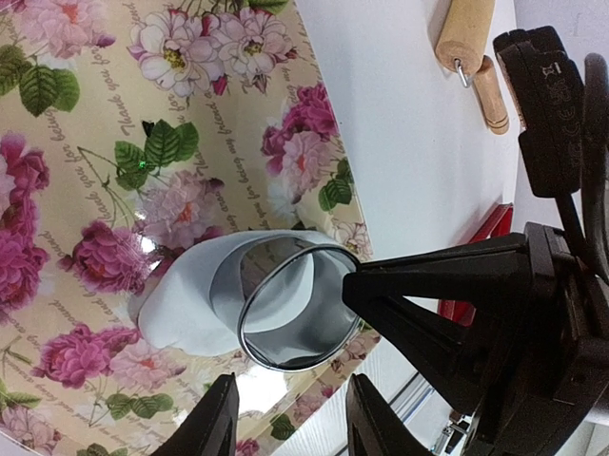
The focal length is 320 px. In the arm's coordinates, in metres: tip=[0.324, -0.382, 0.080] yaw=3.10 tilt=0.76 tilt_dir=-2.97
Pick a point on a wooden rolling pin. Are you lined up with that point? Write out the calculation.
Wooden rolling pin: pixel (461, 43)
Going straight down, the gripper lands at: (208, 314)
Offset right in the picture ≈ 0.204 m
Offset up in the picture ≈ 0.151 m
Picture right, in the arm's axes = (cos(yaw), sin(yaw)) = (cos(3.10), sin(3.10)) = (-0.999, 0.042)
Picture up, in the arm's axes = (-sin(yaw), cos(yaw)) = (-0.042, -0.999)
Move = offset right × picture right + offset up × picture up = 0.204 × (-0.999, 0.042) + 0.151 × (-0.042, -0.999) = (-0.210, -0.142) m
Target = tip + move = (0.324, -0.382) + (-0.210, -0.142) = (0.114, -0.524) m
Length of the move = √((-0.210)² + (-0.142)²) = 0.254 m
Lined up (within 0.02 m)? 0.254 ≥ 0.02, so no
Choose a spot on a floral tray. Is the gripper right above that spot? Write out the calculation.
Floral tray: pixel (166, 127)
Going straight down, the gripper lands at: (208, 314)
Offset right in the picture ≈ -0.006 m
Offset up in the picture ≈ 0.079 m
Picture right, in the arm's axes = (cos(yaw), sin(yaw)) = (cos(3.10), sin(3.10)) = (-0.999, 0.042)
Picture up, in the arm's axes = (-sin(yaw), cos(yaw)) = (-0.042, -0.999)
Move = offset right × picture right + offset up × picture up = -0.006 × (-0.999, 0.042) + 0.079 × (-0.042, -0.999) = (0.003, -0.079) m
Target = tip + move = (0.324, -0.382) + (0.003, -0.079) = (0.327, -0.461) m
Length of the move = √(0.003² + (-0.079)²) = 0.079 m
Lined up (within 0.02 m)? 0.079 ≥ 0.02, so no
